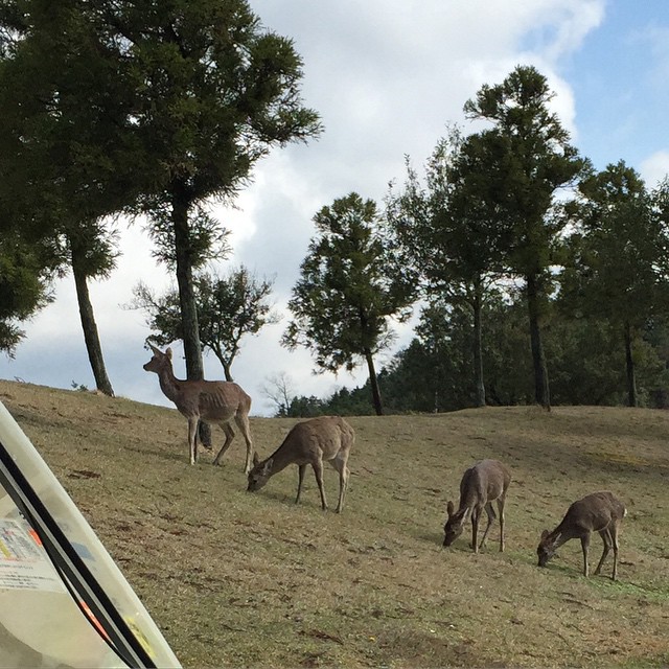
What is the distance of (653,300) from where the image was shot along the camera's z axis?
103 ft

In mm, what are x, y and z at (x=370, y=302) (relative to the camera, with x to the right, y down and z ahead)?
(1667, -1474, 41375)

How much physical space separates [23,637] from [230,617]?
5685 mm

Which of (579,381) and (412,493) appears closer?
(412,493)

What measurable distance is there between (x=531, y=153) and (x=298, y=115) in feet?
64.0

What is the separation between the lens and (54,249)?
92.0 feet

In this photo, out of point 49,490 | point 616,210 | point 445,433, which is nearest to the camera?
point 49,490

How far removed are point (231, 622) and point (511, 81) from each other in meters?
34.4

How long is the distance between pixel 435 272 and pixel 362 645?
33.0 meters

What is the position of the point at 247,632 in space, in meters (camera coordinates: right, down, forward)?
(-0.79, 2.70, 8.09)

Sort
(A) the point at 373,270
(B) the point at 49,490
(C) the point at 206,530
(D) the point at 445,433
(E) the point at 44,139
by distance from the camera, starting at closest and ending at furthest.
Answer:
(B) the point at 49,490 < (C) the point at 206,530 < (E) the point at 44,139 < (D) the point at 445,433 < (A) the point at 373,270

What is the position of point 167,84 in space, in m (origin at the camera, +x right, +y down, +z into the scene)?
(-3.49, -5.24, 18.75)

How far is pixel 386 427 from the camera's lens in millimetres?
28547

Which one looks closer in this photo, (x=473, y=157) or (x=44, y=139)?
(x=44, y=139)

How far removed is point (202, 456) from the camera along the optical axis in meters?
18.6

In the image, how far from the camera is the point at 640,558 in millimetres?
17000

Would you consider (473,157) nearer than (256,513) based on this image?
No

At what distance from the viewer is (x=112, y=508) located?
1186cm

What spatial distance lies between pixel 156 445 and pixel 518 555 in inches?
301

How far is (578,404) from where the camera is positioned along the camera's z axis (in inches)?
2108

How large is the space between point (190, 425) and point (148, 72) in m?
7.39

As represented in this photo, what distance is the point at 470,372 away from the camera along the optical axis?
5228cm

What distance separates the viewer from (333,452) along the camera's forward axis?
614 inches
